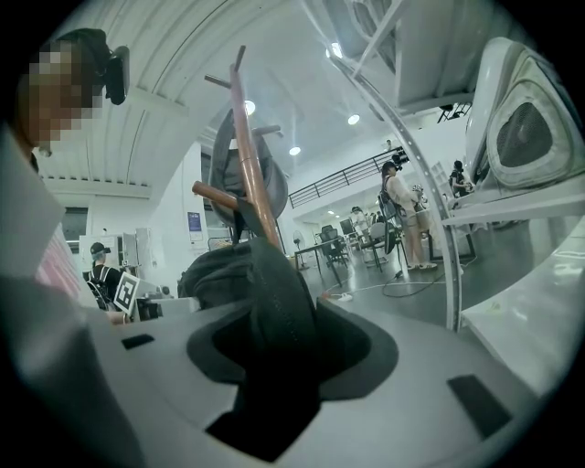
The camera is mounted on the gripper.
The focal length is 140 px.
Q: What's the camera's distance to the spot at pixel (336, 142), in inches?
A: I'd say 196.8 inches.
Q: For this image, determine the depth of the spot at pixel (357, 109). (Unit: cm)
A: 354.0 centimetres.
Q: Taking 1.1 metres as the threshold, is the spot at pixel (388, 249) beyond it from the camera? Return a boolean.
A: True
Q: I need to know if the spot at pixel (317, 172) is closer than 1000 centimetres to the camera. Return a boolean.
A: True
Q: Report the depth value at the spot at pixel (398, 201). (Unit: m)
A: Estimated at 1.404 metres.
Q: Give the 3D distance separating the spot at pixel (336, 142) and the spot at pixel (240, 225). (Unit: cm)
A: About 637.9 centimetres.
